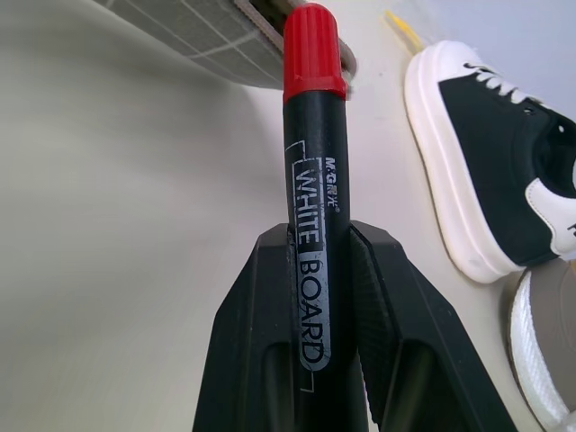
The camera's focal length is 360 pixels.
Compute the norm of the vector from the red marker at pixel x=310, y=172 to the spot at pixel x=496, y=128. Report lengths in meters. About 0.275 m
